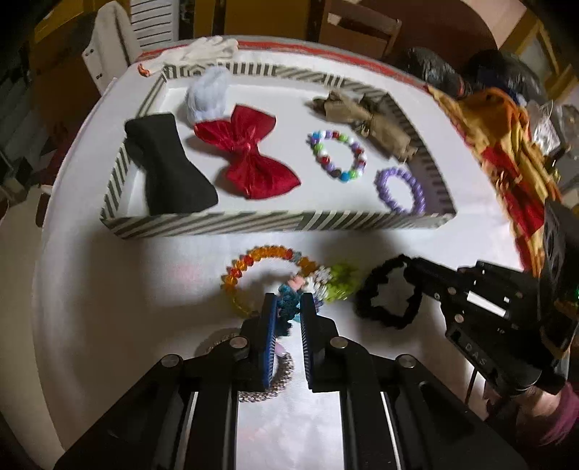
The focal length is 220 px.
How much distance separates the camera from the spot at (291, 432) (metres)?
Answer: 0.121m.
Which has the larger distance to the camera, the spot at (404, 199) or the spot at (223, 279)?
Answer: The spot at (404, 199).
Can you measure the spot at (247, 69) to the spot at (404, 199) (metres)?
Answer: 0.254m.
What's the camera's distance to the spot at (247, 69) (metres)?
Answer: 0.219m.
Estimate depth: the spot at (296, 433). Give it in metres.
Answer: 0.122m.
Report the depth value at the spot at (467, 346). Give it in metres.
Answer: 0.094m.
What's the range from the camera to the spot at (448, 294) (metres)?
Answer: 0.130m.
